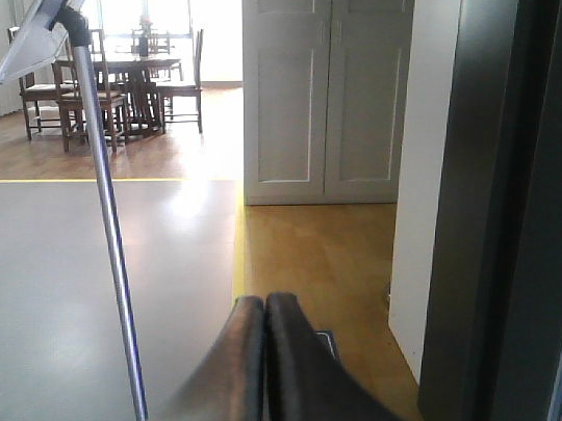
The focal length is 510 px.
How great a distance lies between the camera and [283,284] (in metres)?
2.21

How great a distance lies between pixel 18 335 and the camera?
6.045ft

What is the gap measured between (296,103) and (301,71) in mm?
190

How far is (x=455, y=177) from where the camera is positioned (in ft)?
4.06

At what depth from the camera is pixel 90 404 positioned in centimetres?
150.4

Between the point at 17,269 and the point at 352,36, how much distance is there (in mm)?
2134

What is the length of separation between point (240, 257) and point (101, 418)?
1.12 meters

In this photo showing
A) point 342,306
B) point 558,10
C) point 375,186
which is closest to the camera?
point 558,10

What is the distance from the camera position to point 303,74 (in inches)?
118.32

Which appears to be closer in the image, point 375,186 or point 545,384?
point 545,384

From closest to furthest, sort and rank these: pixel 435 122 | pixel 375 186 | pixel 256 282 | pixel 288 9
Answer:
pixel 435 122
pixel 256 282
pixel 288 9
pixel 375 186

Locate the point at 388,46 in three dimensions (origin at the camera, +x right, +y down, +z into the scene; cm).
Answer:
(61.5, -94.1, 295.8)

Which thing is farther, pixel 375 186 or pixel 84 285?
pixel 375 186

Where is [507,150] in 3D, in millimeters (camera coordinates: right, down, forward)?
(149, -40, 347)

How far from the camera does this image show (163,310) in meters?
2.01

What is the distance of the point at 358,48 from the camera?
116.46 inches

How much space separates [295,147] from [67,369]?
6.302 ft

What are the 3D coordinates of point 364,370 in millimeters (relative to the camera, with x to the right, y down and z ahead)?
(267, 512, 1673)

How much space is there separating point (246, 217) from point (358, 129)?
2.857 feet

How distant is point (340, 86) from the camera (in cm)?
303.4

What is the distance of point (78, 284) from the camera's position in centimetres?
220.4

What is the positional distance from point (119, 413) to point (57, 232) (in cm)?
157.1

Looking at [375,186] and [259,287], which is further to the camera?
[375,186]
